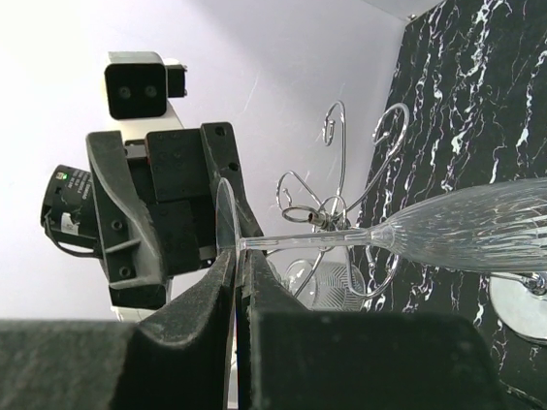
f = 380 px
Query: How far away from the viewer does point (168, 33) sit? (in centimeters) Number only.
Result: 79.4
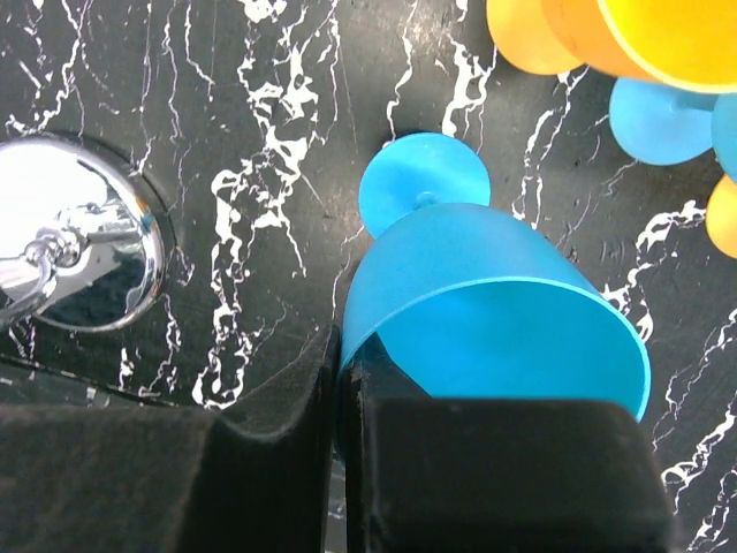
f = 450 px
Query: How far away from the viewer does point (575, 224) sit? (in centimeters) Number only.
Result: 29.7
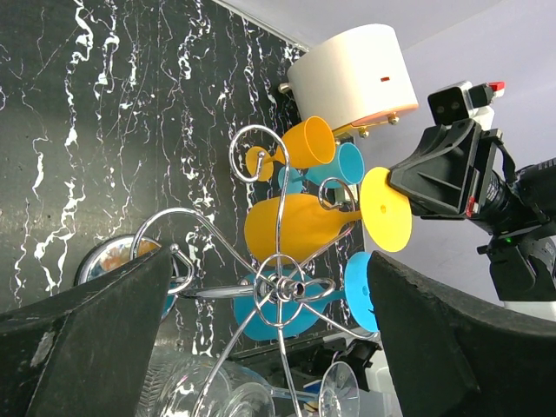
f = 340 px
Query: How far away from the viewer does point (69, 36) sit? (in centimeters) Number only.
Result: 49.3
